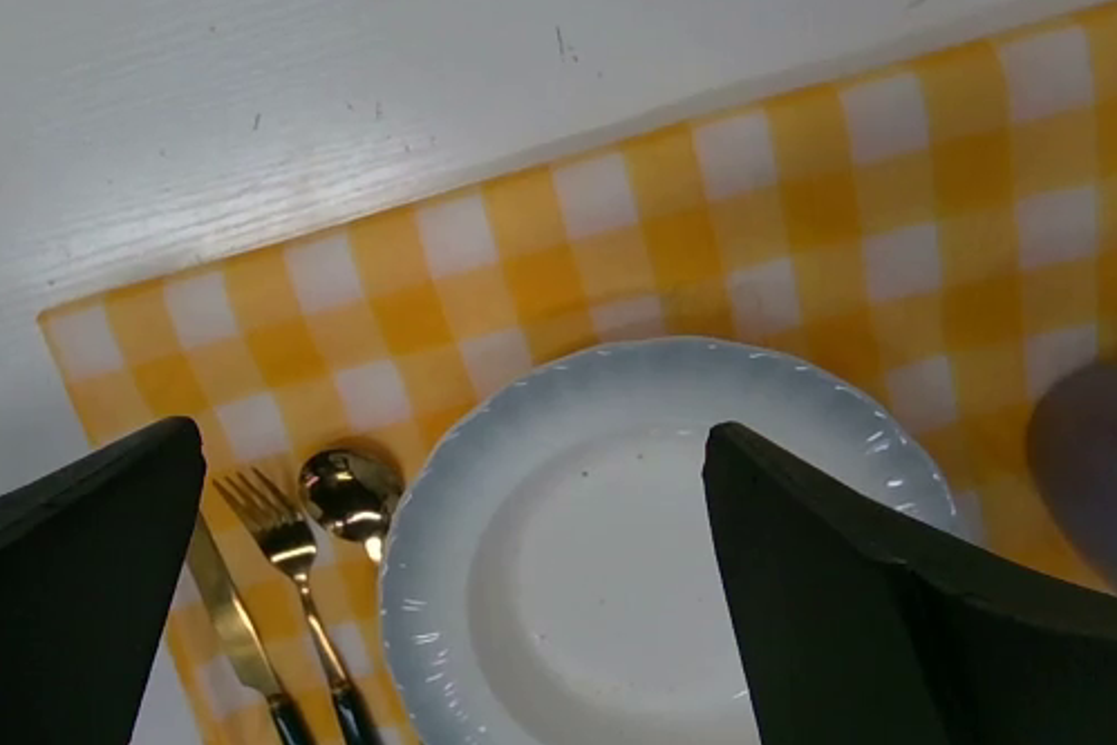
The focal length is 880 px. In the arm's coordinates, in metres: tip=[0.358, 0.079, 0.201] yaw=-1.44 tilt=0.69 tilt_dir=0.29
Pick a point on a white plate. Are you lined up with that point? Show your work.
White plate: pixel (560, 645)
Spot straight below the gripper: (532, 294)
Gap right in the image ≈ 0.012 m
Gap up in the image ≈ -0.140 m
Image right, in the arm's axes = (cos(yaw), sin(yaw)) = (cos(-1.44), sin(-1.44)) = (0.130, -0.991)
Image up, in the arm's axes = (-sin(yaw), cos(yaw)) = (0.991, 0.130)
Move = gap right × image right + gap up × image up = 0.012 × (0.130, -0.991) + (-0.140) × (0.991, 0.130) = (-0.137, -0.030) m
Goal = tip + move = (0.358, 0.079) + (-0.137, -0.030) = (0.221, 0.049) m
Length of the move = √((-0.137)² + (-0.030)²) = 0.140 m
Lined up (within 0.02 m)? 0.140 ≥ 0.02, so no
